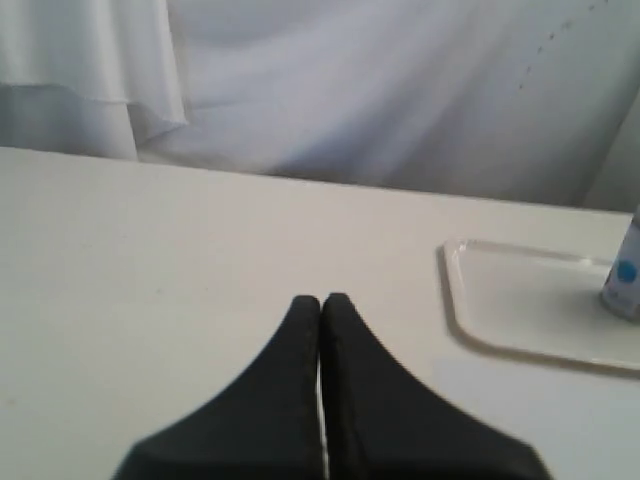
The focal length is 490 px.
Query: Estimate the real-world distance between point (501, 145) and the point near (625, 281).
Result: Approximately 459 millimetres.
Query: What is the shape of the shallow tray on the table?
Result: The tray is rectangular with rounded corners.
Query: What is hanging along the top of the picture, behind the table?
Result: It is a draped fabric sheet or curtain.
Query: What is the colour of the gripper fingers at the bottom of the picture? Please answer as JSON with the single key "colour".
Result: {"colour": "black"}
